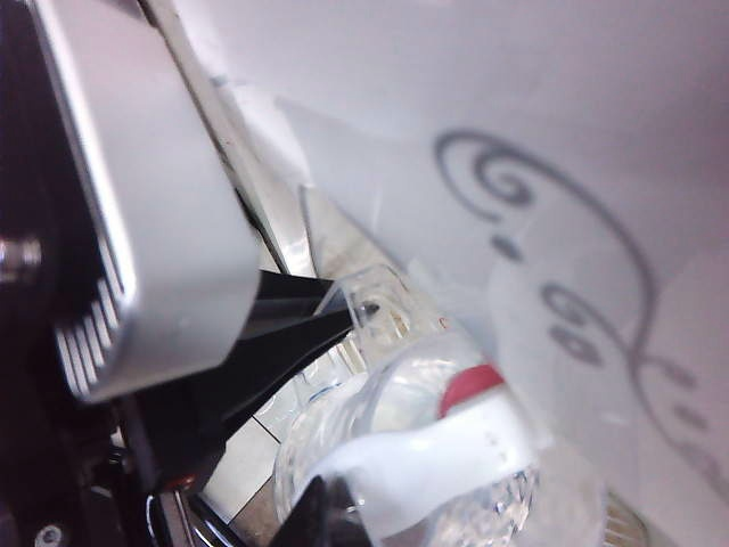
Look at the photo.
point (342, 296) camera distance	7.1in
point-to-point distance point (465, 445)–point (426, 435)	0.3in
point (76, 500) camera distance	4.4in
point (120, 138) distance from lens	2.4in
